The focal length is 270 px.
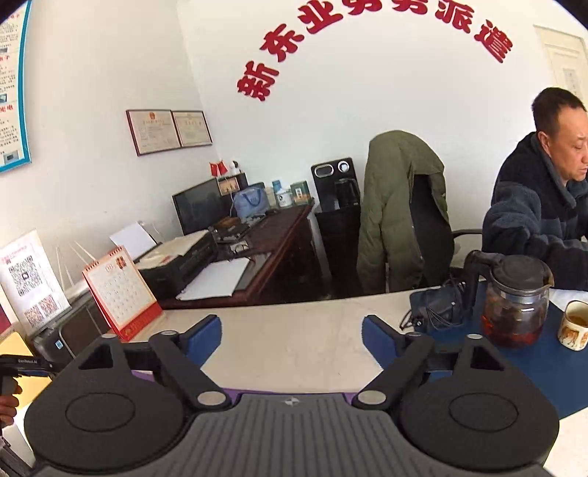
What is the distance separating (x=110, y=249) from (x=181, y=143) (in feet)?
3.149

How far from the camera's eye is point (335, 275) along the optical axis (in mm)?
1986

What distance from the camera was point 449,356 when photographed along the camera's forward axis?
0.074 meters

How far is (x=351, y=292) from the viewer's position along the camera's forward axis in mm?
1966

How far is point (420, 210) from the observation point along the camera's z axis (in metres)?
1.119

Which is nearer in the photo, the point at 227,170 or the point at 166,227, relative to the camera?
the point at 166,227

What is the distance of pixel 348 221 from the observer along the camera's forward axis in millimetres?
1766

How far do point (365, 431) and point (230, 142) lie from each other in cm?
228.5

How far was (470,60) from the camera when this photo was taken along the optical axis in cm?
127.6

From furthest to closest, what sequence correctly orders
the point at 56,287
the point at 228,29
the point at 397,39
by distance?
the point at 228,29 > the point at 397,39 > the point at 56,287

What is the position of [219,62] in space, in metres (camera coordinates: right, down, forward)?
(-0.593, -1.554, 1.785)

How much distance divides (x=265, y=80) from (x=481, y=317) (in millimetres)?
2058

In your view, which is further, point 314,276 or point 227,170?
point 227,170

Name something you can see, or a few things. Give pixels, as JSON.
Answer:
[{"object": "person", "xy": [544, 205]}, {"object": "towel", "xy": [244, 391]}, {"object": "blue mat", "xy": [551, 360]}]

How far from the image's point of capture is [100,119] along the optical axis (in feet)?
3.472

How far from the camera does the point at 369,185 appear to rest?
0.914 meters

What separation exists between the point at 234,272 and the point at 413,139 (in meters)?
0.896

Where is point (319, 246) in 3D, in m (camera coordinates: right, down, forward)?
(0.214, -0.051, 2.121)
